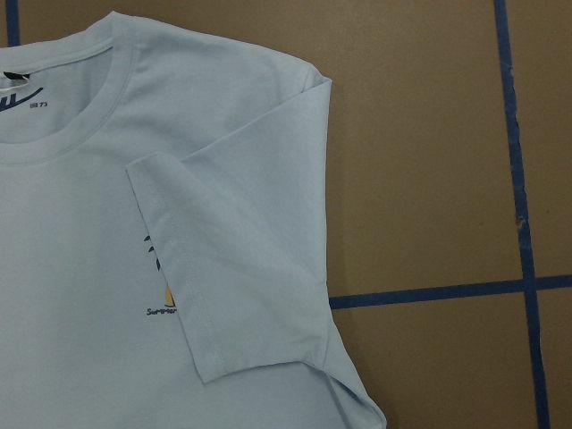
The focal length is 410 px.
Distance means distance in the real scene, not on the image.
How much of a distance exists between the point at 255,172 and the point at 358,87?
10.9 centimetres

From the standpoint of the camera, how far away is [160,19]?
33.8 cm

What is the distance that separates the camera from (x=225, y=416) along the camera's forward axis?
319mm

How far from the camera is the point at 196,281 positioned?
32.2cm

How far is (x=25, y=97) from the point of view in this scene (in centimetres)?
33.2

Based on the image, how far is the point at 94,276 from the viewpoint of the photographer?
12.72 inches

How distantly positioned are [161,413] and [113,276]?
11.1 centimetres

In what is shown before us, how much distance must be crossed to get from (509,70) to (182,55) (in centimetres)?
26.8

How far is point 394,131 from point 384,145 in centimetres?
1.4

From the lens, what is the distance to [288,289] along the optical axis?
322 millimetres

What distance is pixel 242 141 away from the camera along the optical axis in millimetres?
332

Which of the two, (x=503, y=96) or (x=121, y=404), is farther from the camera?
(x=503, y=96)

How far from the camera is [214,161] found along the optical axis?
331 mm

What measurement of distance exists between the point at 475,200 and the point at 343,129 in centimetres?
12.0

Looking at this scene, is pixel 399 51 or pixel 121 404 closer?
pixel 121 404

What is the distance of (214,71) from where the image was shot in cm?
33.5

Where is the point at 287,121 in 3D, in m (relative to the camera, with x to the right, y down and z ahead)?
(0.000, -0.074, 0.331)

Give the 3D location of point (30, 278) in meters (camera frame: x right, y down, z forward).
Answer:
(-0.200, 0.051, 0.322)

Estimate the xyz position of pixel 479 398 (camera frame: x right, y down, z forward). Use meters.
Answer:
(0.151, 0.145, 0.324)

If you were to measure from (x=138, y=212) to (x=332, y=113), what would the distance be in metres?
0.174
